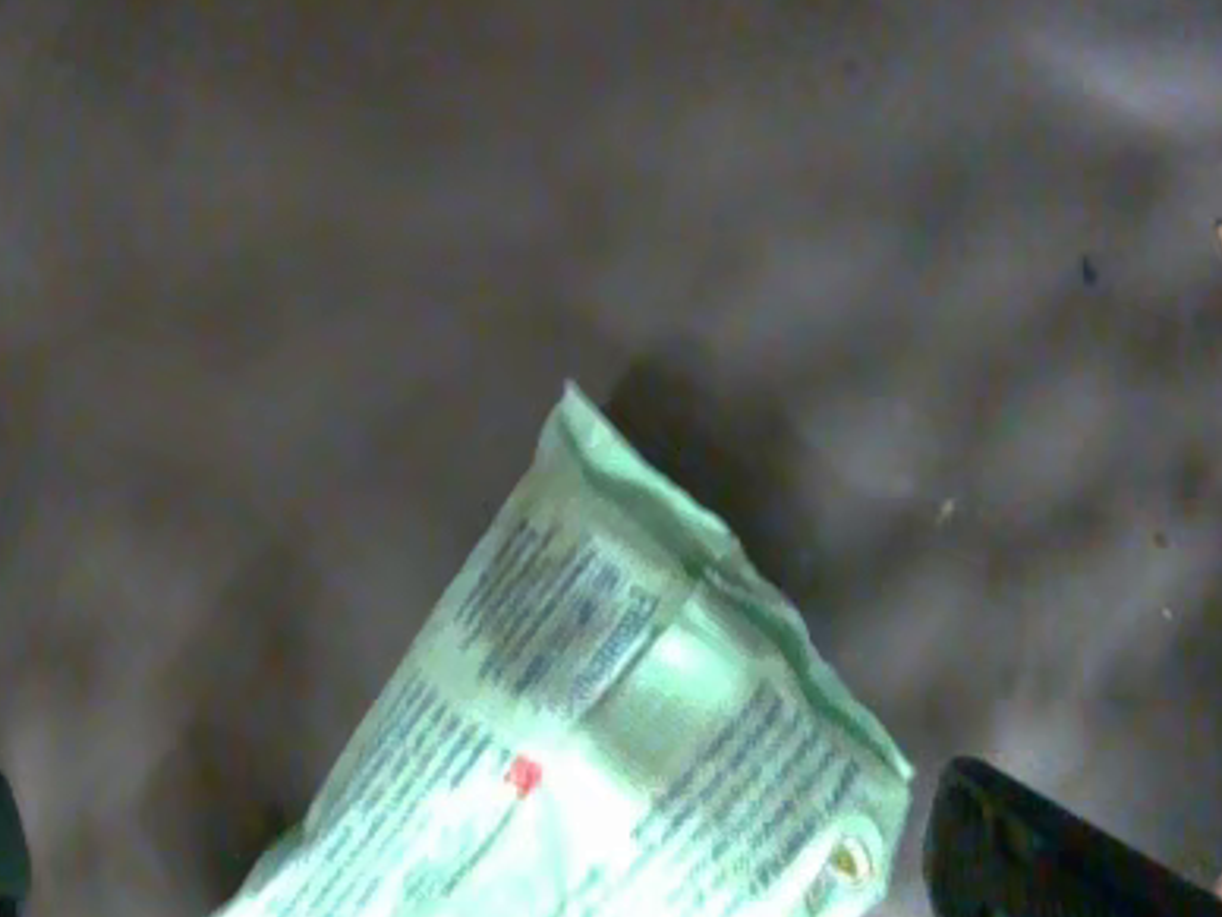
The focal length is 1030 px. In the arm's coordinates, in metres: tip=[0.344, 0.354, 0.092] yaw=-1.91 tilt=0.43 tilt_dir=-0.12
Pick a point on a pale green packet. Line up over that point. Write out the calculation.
Pale green packet: pixel (609, 745)
Where the gripper would land: (505, 704)
Gap right in the picture ≈ 0.013 m
Gap up in the picture ≈ -0.004 m
Picture right, in the arm's axes = (cos(yaw), sin(yaw)) = (cos(-1.91), sin(-1.91)) = (-0.333, -0.943)
Picture up, in the arm's axes = (-sin(yaw), cos(yaw)) = (0.943, -0.333)
Move = gap right × picture right + gap up × picture up = 0.013 × (-0.333, -0.943) + (-0.004) × (0.943, -0.333) = (-0.008, -0.011) m
Target = tip + move = (0.344, 0.354) + (-0.008, -0.011) = (0.336, 0.343) m
Length of the move = √((-0.008)² + (-0.011)²) = 0.014 m
Lined up before moving (within 0.02 m)? 0.014 < 0.02, so yes
